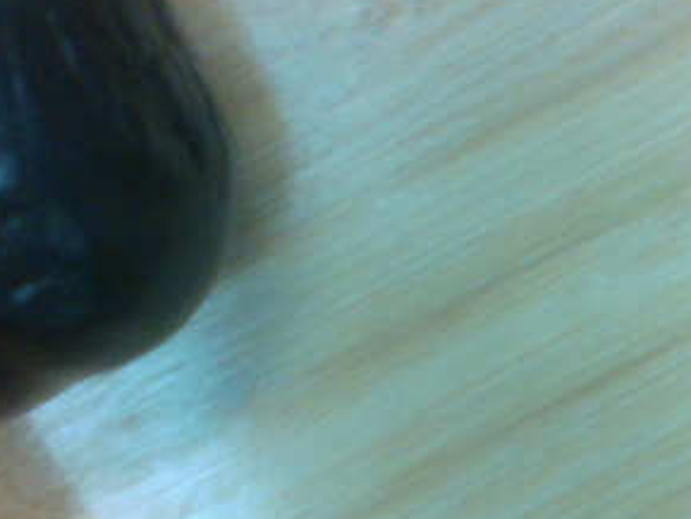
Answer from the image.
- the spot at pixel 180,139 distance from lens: 17 cm
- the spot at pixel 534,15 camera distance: 20 cm
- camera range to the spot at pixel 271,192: 21 cm
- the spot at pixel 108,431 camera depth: 21 cm
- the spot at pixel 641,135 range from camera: 20 cm
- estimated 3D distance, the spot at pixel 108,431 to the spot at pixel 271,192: 4 cm
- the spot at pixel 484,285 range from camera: 21 cm
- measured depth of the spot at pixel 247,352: 21 cm
